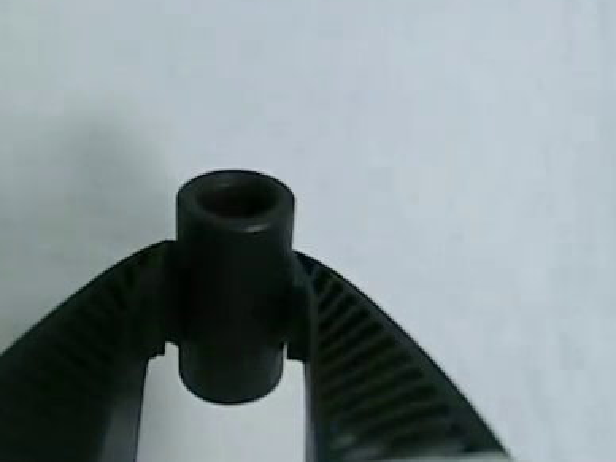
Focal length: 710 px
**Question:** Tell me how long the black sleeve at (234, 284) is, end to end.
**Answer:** 4.3cm

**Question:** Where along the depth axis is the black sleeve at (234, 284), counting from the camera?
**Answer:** 11.9cm

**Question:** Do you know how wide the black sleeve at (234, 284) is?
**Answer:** 2.2cm

